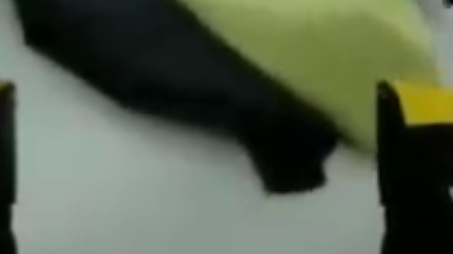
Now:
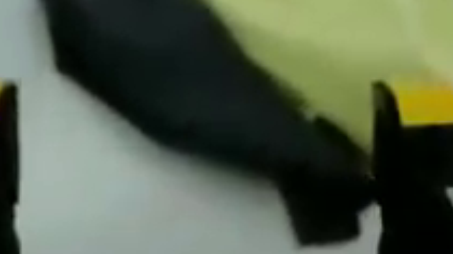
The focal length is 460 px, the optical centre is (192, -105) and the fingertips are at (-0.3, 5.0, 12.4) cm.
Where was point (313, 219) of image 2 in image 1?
[277, 169]
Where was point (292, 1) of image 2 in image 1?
out of view
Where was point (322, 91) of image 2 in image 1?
[280, 54]
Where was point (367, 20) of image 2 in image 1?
out of view
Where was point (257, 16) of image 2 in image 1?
out of view
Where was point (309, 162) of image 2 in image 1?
[270, 116]
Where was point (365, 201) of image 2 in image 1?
[328, 152]
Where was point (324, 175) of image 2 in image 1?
[285, 126]
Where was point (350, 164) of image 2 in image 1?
[311, 115]
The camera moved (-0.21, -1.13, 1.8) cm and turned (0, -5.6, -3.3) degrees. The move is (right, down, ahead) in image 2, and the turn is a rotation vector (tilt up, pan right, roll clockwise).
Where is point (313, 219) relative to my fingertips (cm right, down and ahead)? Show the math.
Same point in image 1: (277, 169)
Lens distortion: too large to triangulate
Depth ≈ 16.7 cm
Right of the camera ≈ 5.6 cm
Down from the camera ≈ 14.9 cm
Offset = (right, down, depth) - fingertips = (5.6, 14.9, 16.7) - (-0.3, 5.0, 12.4) = (5.9, 9.9, 4.3) cm
Between the fingers? no
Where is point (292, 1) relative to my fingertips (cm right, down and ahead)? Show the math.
Same point in image 1: out of view, so can't triangulate
Depth ≈ 28.2 cm
Right of the camera ≈ 6.4 cm
Down from the camera ≈ 6.7 cm
Offset = (right, down, depth) - fingertips = (6.4, 6.7, 28.2) - (-0.3, 5.0, 12.4) = (6.7, 1.7, 15.8) cm
Between the fingers? no
